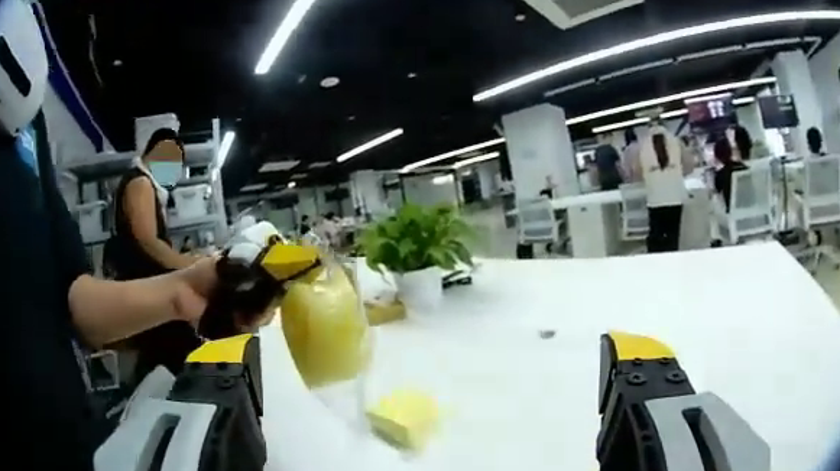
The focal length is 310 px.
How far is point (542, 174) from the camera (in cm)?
518.3
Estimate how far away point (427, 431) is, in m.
0.340
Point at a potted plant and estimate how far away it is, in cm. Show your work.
Location: (418, 243)
Edge pixels: (395, 272), (457, 215)
Span in pixels = √((457 - 395)² + (272 - 215)²) = 84 px
Actual span ≈ 25.0 cm
Distance from the camera = focal length · actual span / span in pixels = 310 · 25.0 / 84 = 92.3 cm
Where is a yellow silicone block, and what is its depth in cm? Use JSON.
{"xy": [405, 416], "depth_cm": 34.7}
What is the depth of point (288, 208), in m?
5.279
